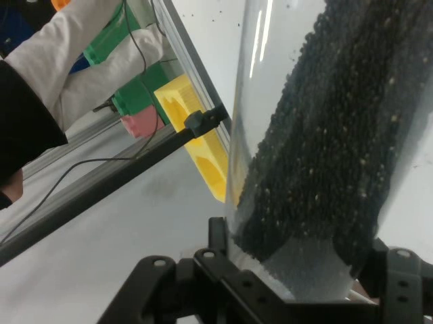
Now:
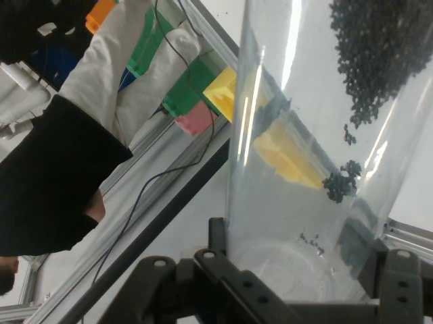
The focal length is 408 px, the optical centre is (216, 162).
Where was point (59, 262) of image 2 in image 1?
out of view
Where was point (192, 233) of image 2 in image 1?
[110, 233]
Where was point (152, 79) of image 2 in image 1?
[107, 71]
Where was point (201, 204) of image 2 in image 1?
[127, 206]
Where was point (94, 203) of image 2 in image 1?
[13, 182]
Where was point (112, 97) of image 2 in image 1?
[61, 78]
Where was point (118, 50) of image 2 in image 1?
[79, 33]
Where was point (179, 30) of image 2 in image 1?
[146, 30]
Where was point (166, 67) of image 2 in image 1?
[124, 62]
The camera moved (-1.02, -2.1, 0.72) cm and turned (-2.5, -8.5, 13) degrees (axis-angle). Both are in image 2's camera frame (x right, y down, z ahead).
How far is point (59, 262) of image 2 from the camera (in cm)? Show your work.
Same point in image 1: out of view, so can't triangulate
Depth ≈ 269.0 cm
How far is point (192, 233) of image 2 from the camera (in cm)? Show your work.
Same point in image 1: (110, 233)
Lens distortion: small
Without the rotation = (110, 233) rotated by (2.5, 8.5, -13) degrees = (189, 228)
Shift in y = 228 − 233 = -5 px, too small to triangulate
Depth ≈ 158.5 cm
